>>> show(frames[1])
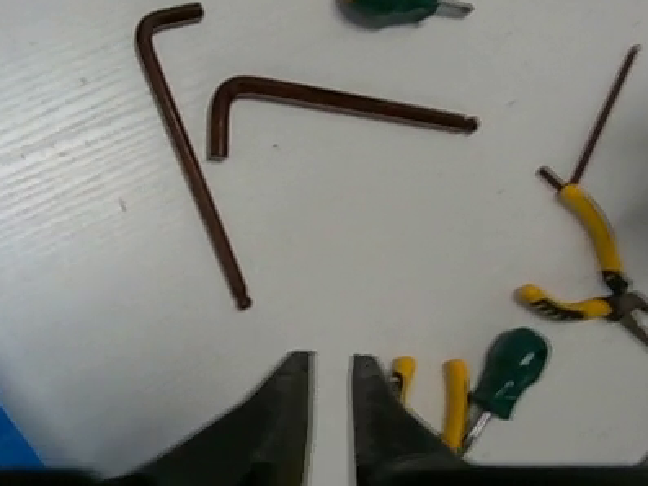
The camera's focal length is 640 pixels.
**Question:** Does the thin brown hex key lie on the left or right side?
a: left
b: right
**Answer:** a

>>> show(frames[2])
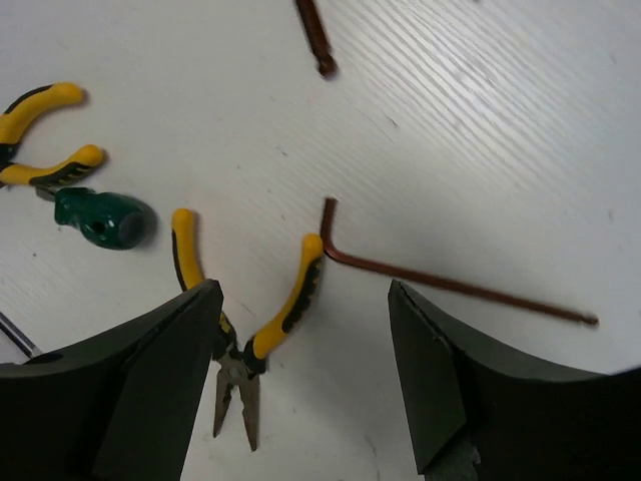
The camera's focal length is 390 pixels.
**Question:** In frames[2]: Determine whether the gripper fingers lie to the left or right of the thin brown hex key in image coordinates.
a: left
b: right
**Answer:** a

